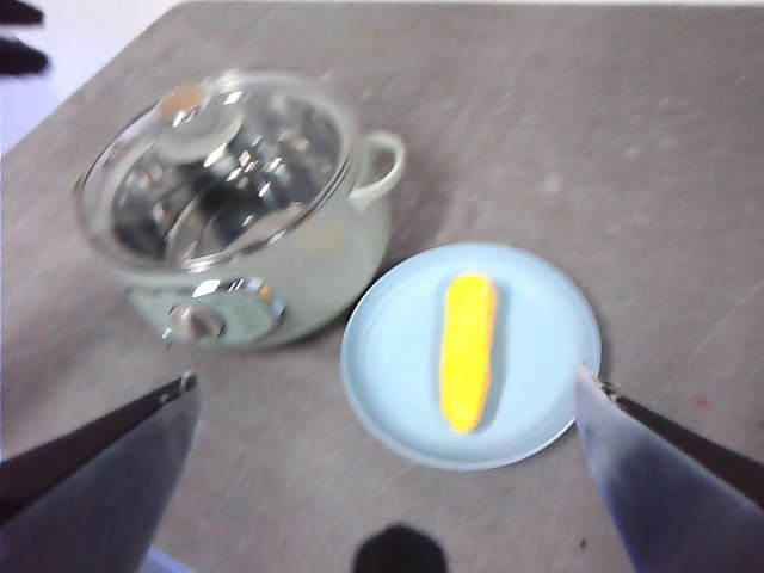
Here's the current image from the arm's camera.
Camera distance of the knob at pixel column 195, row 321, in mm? 406mm
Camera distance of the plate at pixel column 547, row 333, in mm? 435mm
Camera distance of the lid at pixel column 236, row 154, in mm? 537mm
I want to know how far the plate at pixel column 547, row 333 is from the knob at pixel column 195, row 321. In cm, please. 27.5cm
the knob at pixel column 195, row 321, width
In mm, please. 44mm
